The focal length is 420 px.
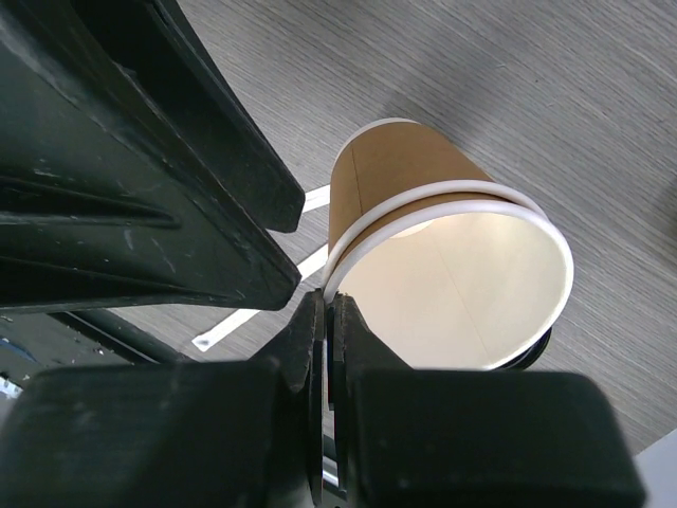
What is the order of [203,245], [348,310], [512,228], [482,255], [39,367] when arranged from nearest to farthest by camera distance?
[203,245] < [348,310] < [512,228] < [482,255] < [39,367]

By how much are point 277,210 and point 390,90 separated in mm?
166

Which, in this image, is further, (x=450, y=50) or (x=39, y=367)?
(x=39, y=367)

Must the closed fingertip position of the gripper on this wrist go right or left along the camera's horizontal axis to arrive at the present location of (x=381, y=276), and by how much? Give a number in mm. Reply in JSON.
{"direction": "right", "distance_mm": 22}

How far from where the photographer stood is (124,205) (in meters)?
0.085

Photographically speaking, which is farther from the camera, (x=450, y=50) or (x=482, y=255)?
(x=450, y=50)

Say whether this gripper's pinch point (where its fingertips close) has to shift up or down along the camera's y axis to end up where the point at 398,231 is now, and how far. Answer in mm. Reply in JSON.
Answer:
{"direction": "up", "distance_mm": 24}

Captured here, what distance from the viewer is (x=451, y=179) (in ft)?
0.420

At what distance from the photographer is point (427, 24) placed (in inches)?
9.69

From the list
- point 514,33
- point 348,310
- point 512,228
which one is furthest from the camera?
point 514,33

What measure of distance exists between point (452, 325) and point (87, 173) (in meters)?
0.148

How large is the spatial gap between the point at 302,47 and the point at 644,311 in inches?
11.96

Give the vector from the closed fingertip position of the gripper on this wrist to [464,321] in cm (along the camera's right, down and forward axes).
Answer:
(5.7, 1.1, 3.0)

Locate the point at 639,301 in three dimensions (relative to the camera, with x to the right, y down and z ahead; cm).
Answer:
(21.7, 3.4, 29.7)

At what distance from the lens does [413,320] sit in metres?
0.184

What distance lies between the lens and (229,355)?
36.8 centimetres

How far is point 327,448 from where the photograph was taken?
7.9cm

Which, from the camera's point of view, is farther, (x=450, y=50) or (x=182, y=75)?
(x=450, y=50)

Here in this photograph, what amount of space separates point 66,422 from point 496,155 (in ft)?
0.918

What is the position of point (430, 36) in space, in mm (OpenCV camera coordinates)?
(54, -131, 248)

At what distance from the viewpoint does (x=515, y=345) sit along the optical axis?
162mm

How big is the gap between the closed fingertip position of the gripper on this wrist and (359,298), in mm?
34

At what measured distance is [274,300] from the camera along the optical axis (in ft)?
0.359

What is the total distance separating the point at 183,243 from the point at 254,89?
21.1 centimetres

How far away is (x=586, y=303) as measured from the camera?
303mm

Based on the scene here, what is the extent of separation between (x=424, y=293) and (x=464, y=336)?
28mm

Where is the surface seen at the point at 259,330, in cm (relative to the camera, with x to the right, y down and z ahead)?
(-6.9, 6.6, 35.3)
